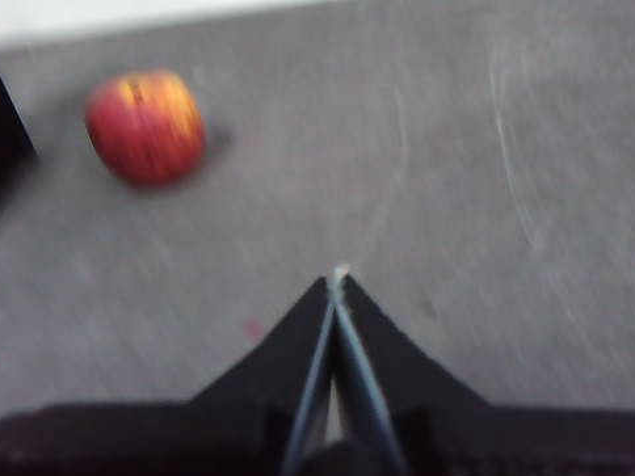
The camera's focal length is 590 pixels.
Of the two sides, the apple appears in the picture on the left.
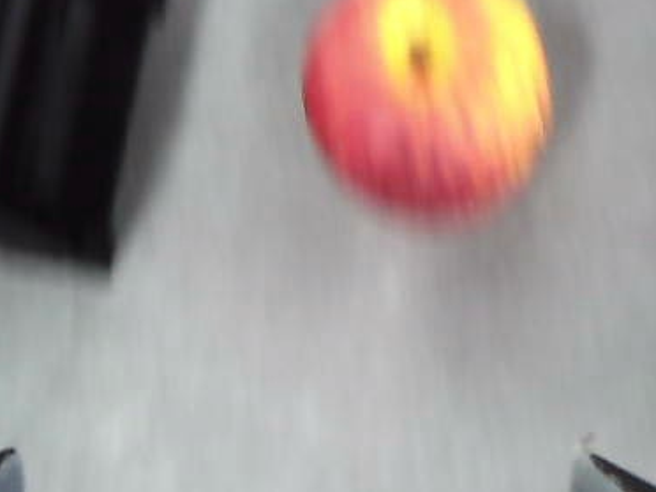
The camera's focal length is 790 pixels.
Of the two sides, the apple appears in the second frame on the right.
